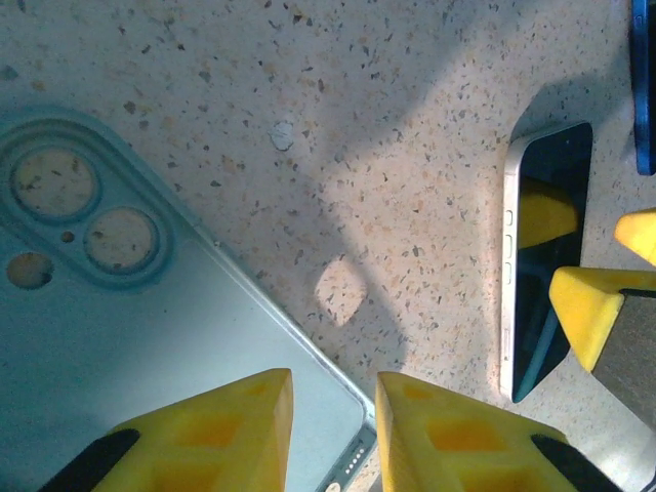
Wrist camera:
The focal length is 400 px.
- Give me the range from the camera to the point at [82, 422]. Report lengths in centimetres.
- The camera is 9.6 centimetres from the point at [82, 422].
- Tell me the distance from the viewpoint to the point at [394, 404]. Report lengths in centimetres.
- About 7.2 centimetres from the camera.
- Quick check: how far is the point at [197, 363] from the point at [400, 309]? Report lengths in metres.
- Around 0.081 metres, point to point.
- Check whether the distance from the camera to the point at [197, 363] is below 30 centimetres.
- yes
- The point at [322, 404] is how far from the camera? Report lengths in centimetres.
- 14.3 centimetres or so.
